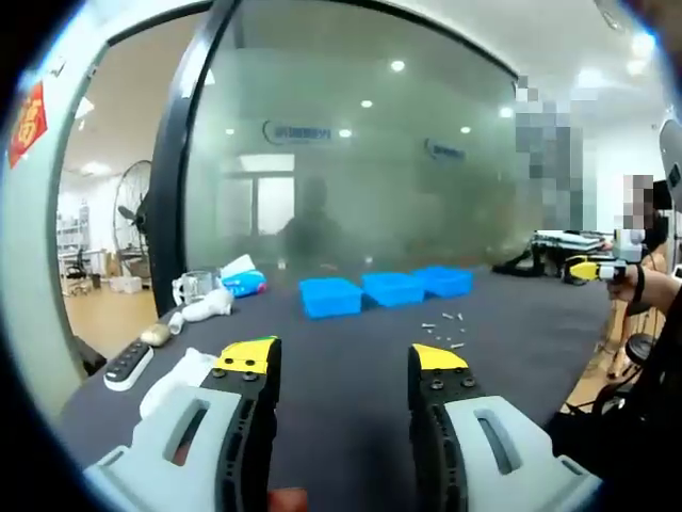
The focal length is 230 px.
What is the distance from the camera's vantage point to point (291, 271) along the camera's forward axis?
0.733 meters

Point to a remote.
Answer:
[129,363]

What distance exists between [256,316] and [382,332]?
10.78 inches

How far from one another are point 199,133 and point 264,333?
71.1 cm

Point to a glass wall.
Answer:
(352, 149)

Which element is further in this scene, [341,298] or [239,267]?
[239,267]

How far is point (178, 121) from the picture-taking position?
20.39 inches

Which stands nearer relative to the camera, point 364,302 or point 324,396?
point 324,396

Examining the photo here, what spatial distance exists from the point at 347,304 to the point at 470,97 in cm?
123.0

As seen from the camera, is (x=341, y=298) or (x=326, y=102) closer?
(x=341, y=298)

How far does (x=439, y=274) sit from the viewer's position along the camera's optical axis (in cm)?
69.7

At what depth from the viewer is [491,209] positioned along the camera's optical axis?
38.28 inches

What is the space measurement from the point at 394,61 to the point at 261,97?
63.5 cm

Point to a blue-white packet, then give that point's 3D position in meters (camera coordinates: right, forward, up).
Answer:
[244,280], at (-0.296, 0.590, -0.090)

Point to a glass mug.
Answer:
(192, 286)

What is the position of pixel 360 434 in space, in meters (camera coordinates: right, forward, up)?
(0.011, 0.152, -0.167)

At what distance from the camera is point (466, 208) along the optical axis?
0.921 m

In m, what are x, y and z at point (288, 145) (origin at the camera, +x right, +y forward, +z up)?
(-0.206, 0.695, 0.348)

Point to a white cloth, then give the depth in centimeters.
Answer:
(205, 308), 40.6 centimeters

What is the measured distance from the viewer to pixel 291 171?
706 millimetres

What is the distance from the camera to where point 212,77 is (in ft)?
1.887

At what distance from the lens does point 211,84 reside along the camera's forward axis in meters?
0.580

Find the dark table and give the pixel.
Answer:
(341, 363)
